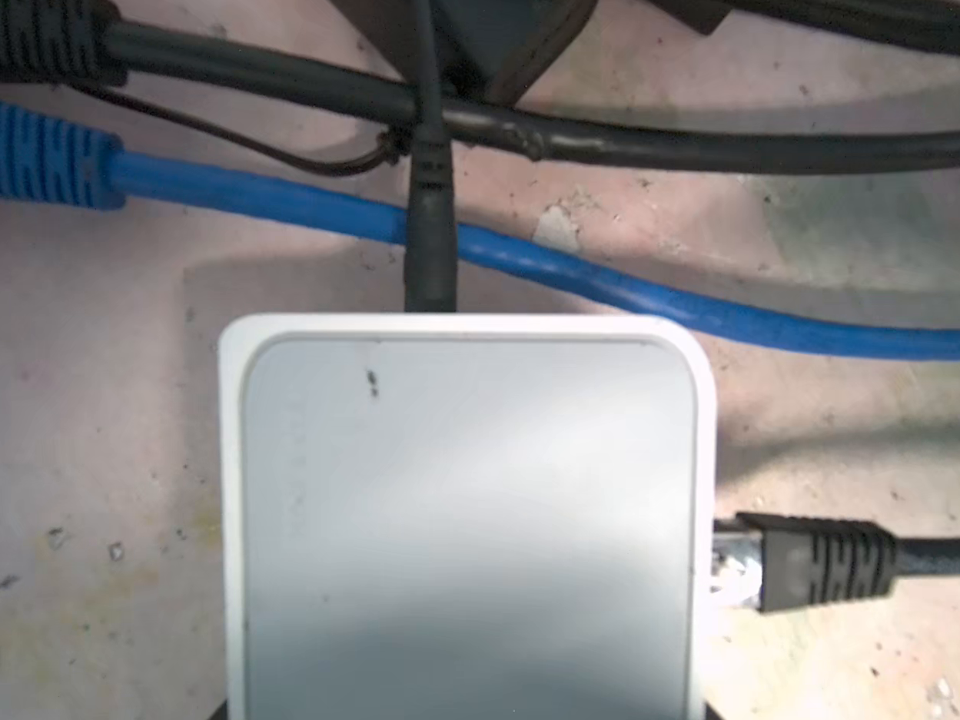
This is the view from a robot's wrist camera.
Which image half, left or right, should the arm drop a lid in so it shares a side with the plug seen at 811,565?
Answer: Right.
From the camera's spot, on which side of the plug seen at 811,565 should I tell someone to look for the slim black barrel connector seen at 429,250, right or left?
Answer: Left.
